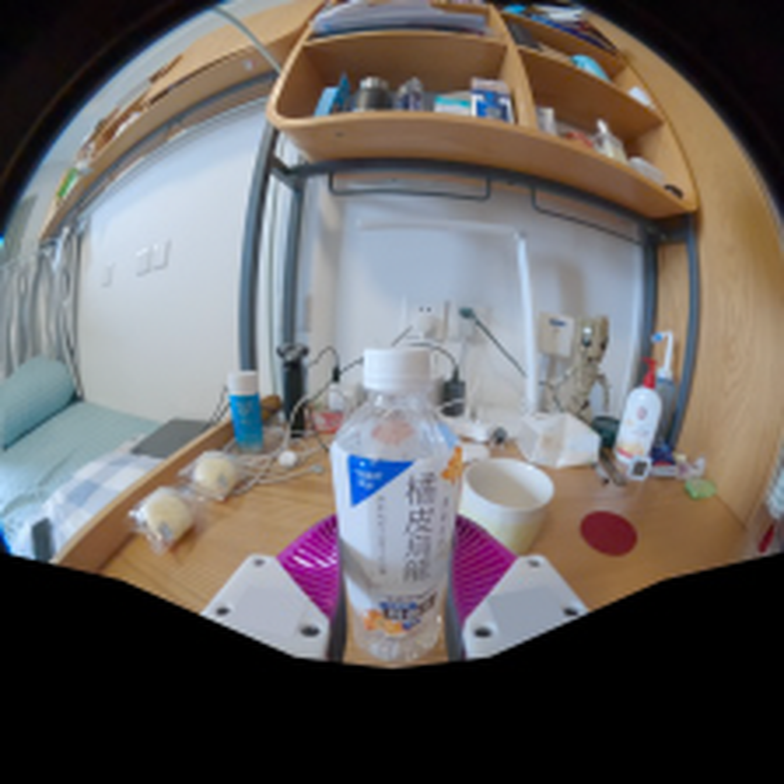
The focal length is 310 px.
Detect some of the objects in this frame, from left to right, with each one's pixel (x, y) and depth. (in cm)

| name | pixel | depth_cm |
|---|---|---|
| plastic wrapped bun | [166, 512] | 21.9 |
| plastic wrapped bun | [215, 474] | 30.9 |
| blue bottle | [243, 386] | 38.9 |
| black cylindrical bottle | [292, 355] | 46.7 |
| purple plastic basket | [313, 561] | 9.5 |
| white paper cup | [509, 498] | 29.3 |
| white tissue pack | [544, 439] | 41.8 |
| dark red round coaster | [607, 530] | 26.9 |
| white pump bottle | [642, 411] | 38.9 |

